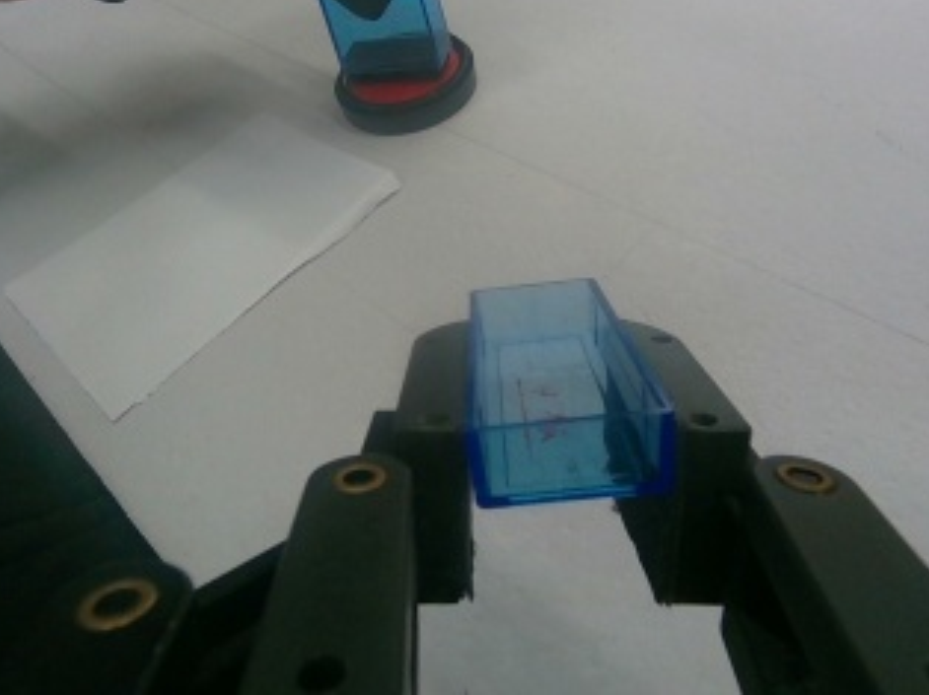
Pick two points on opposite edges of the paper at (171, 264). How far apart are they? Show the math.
True span ≈ 14.4 cm
Edge pixels: (60, 355), (319, 144)
Span in pixels = √((319 - 60)² + (355 - 144)²) = 334 px
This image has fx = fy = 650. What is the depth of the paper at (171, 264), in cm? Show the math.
Distance = focal length × true span / span in pixels = 650 × 14.4 / 334 = 28.0 cm
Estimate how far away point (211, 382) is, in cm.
23.4
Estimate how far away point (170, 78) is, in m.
0.367
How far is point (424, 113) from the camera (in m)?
0.294
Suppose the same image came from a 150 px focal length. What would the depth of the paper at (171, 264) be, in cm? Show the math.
Distance = focal length × true span / span in pixels = 150 × 14.4 / 334 = 6.5 cm
